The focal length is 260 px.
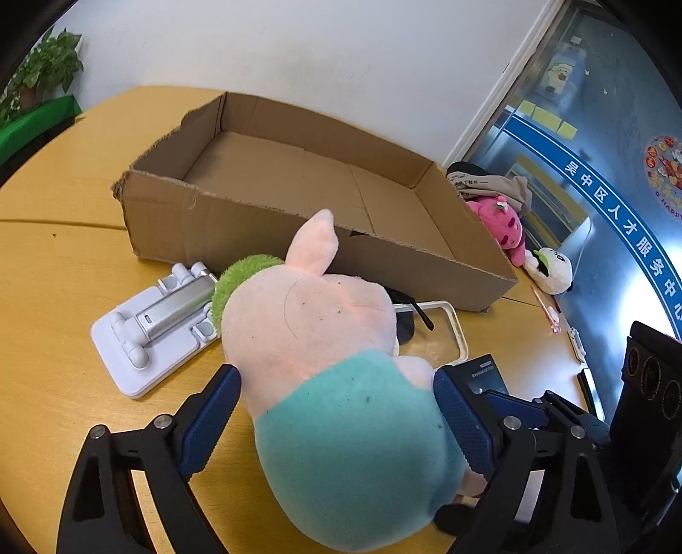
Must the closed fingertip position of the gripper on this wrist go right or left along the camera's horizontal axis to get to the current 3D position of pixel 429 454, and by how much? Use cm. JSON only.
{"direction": "right", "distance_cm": 3.7}

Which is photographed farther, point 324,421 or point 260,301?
point 260,301

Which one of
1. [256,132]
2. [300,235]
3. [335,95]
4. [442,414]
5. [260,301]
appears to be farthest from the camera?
[335,95]

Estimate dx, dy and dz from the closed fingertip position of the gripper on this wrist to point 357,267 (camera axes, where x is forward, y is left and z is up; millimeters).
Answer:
(83, -16, 56)

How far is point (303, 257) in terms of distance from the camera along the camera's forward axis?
0.15 meters

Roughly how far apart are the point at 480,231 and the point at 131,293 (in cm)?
46.1

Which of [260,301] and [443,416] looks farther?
[260,301]

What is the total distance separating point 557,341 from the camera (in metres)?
0.47

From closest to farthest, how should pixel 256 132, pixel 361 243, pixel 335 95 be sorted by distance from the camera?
1. pixel 361 243
2. pixel 256 132
3. pixel 335 95

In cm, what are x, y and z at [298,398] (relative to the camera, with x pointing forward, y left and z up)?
(10.3, 1.6, -4.4)

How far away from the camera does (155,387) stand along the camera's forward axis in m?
0.13

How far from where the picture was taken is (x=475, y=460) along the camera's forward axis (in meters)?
0.06

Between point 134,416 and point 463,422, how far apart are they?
180 millimetres

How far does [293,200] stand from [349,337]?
9.71 inches

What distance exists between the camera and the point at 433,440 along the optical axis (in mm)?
88

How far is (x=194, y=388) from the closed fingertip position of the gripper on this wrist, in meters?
0.10

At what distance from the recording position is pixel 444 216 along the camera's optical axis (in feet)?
1.49

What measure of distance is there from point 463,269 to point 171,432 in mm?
257

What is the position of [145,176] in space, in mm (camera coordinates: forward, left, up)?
(112, 113, 69)

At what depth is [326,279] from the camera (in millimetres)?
137

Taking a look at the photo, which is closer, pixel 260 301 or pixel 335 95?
pixel 260 301

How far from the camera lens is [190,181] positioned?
256 millimetres

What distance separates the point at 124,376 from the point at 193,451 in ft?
0.34

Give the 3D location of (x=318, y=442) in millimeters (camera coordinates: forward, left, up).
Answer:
(90, 7, -58)

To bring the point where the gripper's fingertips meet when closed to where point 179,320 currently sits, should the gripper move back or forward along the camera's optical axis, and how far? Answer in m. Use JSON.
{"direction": "forward", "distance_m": 0.023}

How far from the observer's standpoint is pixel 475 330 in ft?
1.05

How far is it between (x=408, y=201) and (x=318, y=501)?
19.89 inches
